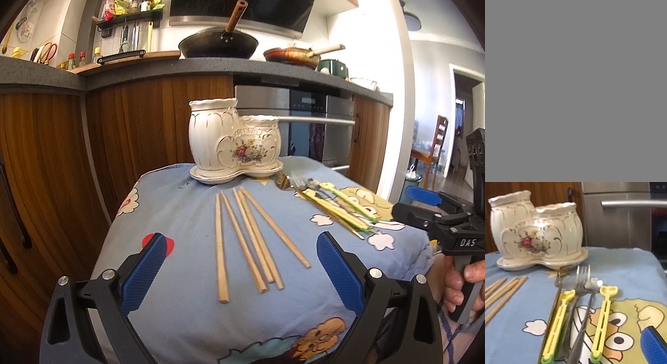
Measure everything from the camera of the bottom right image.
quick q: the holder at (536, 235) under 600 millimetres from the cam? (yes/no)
yes

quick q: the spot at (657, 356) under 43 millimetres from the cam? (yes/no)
no

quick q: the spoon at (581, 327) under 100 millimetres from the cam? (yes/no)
no

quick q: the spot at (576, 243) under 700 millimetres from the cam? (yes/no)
yes

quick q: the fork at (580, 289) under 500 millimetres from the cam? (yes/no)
yes

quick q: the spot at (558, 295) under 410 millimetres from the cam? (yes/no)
yes

